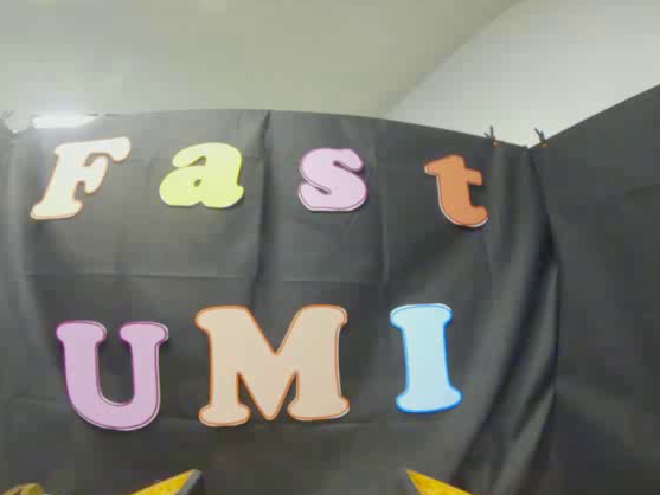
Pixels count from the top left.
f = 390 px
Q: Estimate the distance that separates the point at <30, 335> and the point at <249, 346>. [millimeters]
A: about 609 mm
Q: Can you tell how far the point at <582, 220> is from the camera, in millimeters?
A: about 932 mm
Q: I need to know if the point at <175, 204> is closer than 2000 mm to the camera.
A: yes
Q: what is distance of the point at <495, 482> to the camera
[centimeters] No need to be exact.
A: about 78 cm
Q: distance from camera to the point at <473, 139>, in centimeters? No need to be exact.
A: about 123 cm
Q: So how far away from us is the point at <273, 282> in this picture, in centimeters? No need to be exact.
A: about 93 cm
